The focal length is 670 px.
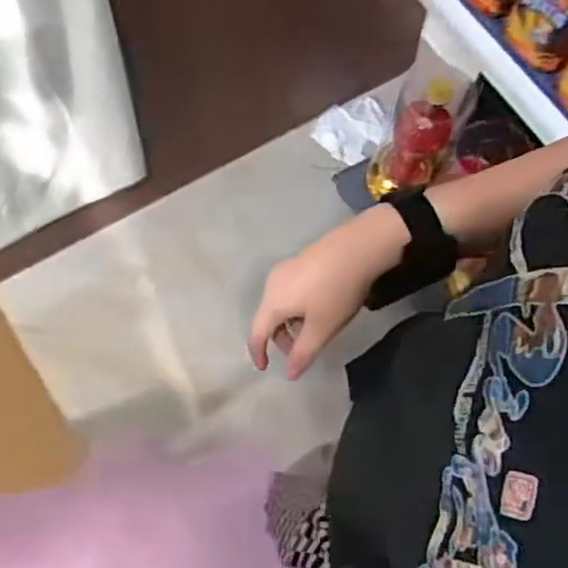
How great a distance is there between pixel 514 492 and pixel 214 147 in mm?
1401

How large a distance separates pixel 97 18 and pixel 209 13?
451 mm

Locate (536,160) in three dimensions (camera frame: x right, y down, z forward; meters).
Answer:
(0.164, -0.082, 0.464)

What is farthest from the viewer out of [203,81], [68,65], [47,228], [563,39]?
[203,81]

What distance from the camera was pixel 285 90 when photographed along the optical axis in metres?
1.626

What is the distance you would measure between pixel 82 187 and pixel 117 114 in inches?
6.55

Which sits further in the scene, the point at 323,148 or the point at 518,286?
the point at 323,148

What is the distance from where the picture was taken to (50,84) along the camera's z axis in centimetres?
109.3

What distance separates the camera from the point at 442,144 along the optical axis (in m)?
1.244

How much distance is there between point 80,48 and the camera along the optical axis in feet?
3.532

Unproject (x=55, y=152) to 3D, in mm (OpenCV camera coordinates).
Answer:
(-425, -246, 1209)

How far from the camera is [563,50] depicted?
860mm

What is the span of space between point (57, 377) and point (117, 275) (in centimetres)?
26.0

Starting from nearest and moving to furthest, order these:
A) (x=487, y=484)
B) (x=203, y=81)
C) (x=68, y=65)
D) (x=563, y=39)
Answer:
1. (x=487, y=484)
2. (x=563, y=39)
3. (x=68, y=65)
4. (x=203, y=81)

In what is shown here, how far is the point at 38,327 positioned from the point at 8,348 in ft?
2.793

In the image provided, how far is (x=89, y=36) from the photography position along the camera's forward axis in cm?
107.5

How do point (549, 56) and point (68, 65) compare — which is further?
point (68, 65)

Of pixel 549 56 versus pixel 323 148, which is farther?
pixel 323 148

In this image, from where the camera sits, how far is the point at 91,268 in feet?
4.656

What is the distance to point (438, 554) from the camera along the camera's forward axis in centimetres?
30.8

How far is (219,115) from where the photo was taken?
1573mm

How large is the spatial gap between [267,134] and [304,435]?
2.431 feet

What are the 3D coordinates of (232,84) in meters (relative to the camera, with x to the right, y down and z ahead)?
(-0.121, -0.465, 1.557)
